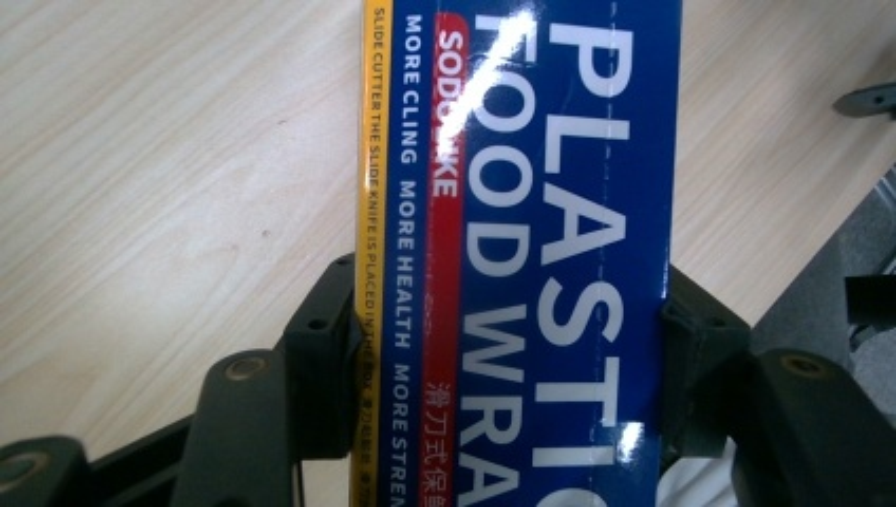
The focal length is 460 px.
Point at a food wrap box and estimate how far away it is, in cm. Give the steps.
Location: (520, 89)
Edge pixels: (359, 249), (667, 257)
Apparent size = √((667 − 359)² + (257 − 249)²) = 308 px
Actual size ≈ 5.3 cm
Depth = focal length × actual size / apparent size = 460 × 5.3 / 308 = 7.9 cm
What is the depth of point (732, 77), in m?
0.259
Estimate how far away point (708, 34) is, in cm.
25.3
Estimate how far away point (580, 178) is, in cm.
7.8
